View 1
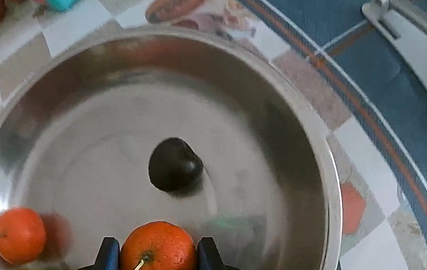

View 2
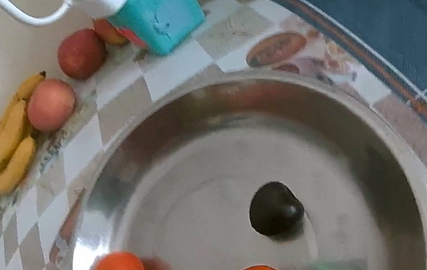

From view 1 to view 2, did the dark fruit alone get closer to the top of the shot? no
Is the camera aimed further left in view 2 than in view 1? yes
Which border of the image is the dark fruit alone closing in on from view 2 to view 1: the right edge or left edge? left edge
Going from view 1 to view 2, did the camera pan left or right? left
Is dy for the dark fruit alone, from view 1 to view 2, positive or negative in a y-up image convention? negative
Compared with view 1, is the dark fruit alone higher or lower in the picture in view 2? lower
